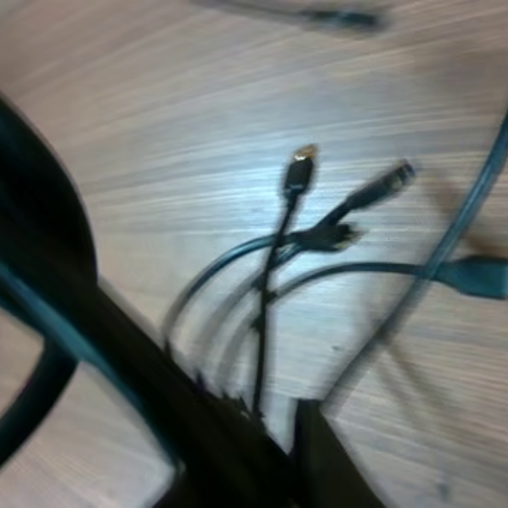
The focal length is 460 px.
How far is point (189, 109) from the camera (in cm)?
37.7
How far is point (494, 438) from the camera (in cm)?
22.5
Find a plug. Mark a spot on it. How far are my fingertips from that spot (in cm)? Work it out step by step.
Where the fingertips would meet: pixel (273, 421), depth: about 9.5 cm
Plug: pixel (491, 277), depth: about 22.9 cm
Forward = object depth - fingertip depth = 22.9 - 9.5 = 13.4 cm
Right of the fingertips: about 10.9 cm
Down from the fingertips: about -2.3 cm
Total distance = sqrt(forward^2 + right^2 + down^2) = sqrt(13.4^2 + 10.9^2 + (-2.3)^2) = 17.4 cm
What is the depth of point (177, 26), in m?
0.396
